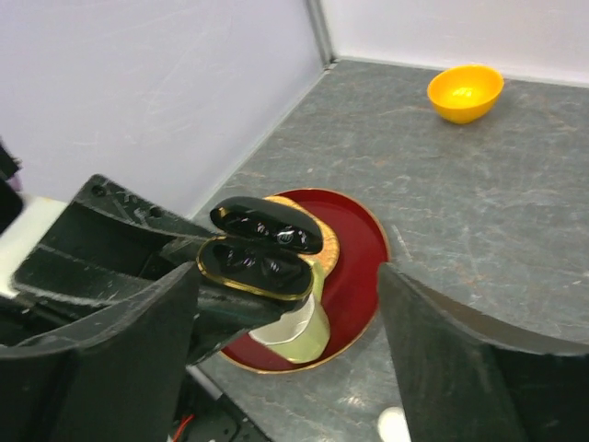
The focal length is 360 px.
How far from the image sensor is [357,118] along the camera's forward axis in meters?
0.71

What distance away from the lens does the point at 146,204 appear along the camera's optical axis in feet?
0.65

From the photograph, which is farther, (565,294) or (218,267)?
(565,294)

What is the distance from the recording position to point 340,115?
0.74 meters

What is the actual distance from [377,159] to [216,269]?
525 millimetres

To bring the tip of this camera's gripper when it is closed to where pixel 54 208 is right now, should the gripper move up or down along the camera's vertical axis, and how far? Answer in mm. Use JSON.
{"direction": "up", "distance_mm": 28}

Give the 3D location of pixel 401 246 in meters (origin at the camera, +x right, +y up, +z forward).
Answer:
(0.157, -0.036, 0.519)

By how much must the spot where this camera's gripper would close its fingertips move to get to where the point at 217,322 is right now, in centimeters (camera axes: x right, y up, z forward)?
(-3.4, -2.8, 2.5)

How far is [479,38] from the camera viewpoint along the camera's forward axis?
0.65 metres

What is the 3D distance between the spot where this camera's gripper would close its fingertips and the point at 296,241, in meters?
0.02

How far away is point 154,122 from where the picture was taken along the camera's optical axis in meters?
0.65

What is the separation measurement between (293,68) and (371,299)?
60.9cm

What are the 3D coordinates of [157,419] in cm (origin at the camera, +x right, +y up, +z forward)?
(-3.9, -5.8, 10.4)

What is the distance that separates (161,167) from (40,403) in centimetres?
68.5

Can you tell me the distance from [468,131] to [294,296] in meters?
0.57

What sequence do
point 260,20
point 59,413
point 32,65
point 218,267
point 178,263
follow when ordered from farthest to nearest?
point 260,20 > point 32,65 > point 178,263 > point 218,267 > point 59,413

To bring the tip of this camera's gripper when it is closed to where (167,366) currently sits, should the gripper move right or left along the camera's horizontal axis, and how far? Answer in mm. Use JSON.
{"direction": "left", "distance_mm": 37}

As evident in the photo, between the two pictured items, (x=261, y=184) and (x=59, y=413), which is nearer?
(x=59, y=413)

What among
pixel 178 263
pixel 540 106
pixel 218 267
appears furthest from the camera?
pixel 540 106

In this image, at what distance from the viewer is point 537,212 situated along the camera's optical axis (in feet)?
1.59

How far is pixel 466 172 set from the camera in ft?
1.83

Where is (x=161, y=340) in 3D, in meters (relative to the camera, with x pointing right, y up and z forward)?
(-0.039, -0.035, 0.107)

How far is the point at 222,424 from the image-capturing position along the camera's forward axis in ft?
1.46

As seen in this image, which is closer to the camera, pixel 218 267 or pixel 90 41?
pixel 218 267

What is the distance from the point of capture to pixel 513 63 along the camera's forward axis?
65.0cm

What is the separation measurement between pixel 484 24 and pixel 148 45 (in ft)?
1.92

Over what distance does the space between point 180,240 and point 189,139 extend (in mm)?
574
